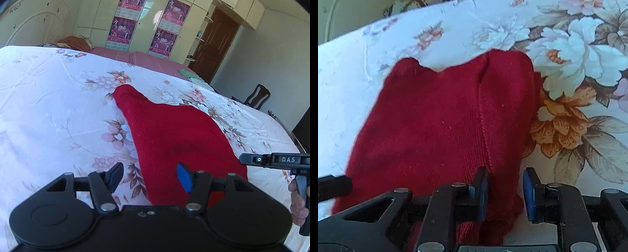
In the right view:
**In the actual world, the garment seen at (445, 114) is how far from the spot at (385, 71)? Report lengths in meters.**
0.26 m

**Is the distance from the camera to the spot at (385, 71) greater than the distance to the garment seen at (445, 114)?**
yes

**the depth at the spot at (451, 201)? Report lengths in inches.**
3 in

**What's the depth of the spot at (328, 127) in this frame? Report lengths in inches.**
15 in

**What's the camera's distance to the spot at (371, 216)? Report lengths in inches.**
3 in

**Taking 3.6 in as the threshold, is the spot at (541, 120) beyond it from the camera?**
yes

